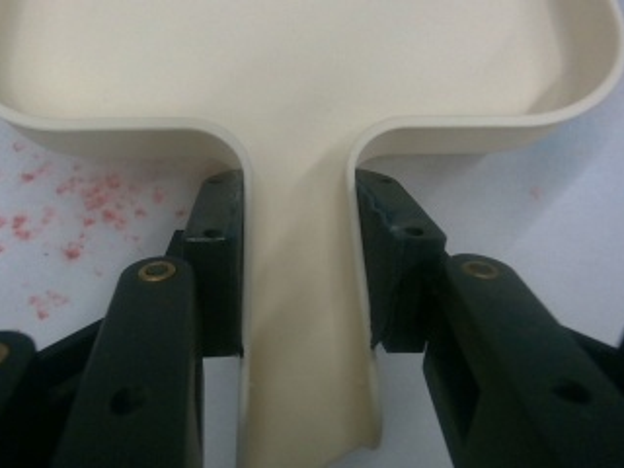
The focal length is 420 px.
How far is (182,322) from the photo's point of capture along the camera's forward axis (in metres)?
0.060

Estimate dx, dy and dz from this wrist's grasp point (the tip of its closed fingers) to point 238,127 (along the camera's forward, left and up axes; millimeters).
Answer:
(7, 15, 24)

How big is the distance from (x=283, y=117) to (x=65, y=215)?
0.260ft

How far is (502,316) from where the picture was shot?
0.064 metres

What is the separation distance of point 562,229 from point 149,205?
13.2 cm

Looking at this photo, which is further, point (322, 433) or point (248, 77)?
point (248, 77)

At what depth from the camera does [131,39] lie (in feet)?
0.380

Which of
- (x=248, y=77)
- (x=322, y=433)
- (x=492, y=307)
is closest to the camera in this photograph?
(x=492, y=307)

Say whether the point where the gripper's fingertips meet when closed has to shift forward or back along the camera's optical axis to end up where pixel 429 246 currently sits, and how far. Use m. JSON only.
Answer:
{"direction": "back", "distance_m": 0.032}

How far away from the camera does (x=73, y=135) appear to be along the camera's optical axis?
9.4 centimetres

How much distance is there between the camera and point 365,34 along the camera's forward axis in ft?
0.408

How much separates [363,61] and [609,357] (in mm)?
92

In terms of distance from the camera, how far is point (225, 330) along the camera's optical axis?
0.258 feet

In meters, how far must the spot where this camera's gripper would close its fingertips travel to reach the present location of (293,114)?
0.030

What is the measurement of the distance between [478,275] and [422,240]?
11 mm

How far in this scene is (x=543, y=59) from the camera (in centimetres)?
12.4

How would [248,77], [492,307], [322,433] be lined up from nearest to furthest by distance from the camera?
[492,307] → [322,433] → [248,77]

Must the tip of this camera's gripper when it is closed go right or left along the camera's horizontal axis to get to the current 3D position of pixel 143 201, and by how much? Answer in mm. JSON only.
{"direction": "left", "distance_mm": 50}

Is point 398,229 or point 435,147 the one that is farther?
point 435,147

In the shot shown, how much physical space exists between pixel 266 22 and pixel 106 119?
5.9 centimetres

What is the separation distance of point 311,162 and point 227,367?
65mm

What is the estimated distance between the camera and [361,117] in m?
0.119

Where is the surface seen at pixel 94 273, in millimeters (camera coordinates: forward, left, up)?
(130, 70, -13)

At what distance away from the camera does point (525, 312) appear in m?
0.065

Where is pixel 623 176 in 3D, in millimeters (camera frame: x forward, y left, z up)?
(143, -99, 18)

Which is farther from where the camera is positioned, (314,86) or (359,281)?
(314,86)

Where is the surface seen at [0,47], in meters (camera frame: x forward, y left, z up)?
(0.105, 0.083, 0.050)
